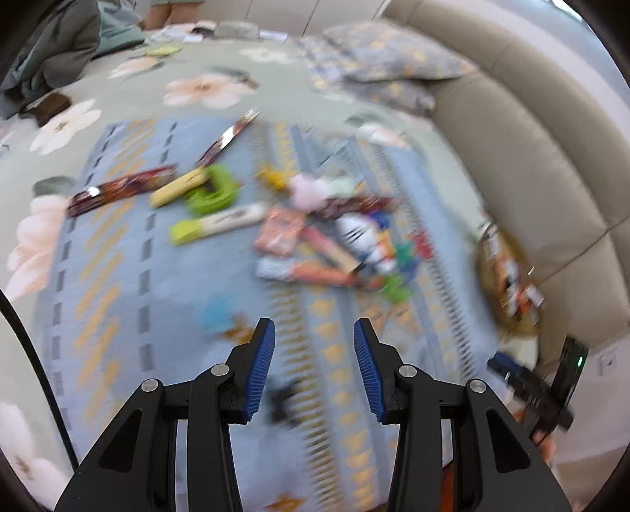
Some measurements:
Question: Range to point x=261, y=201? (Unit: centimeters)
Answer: 31.2 cm

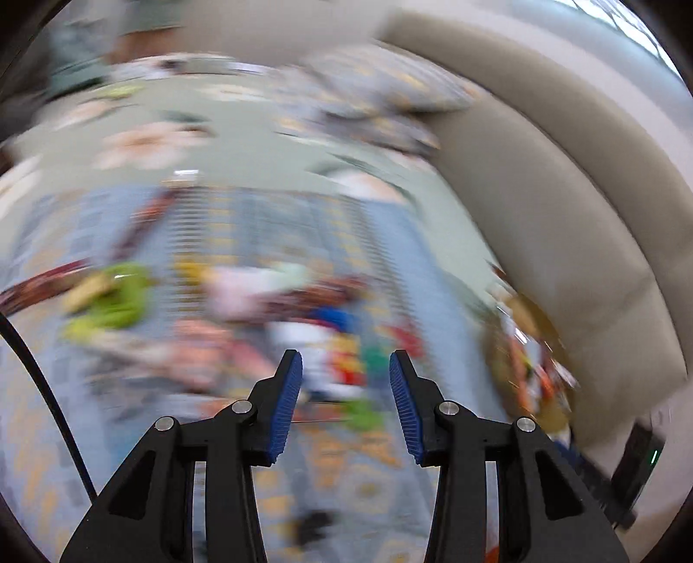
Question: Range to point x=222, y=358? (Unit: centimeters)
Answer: 22.8 cm

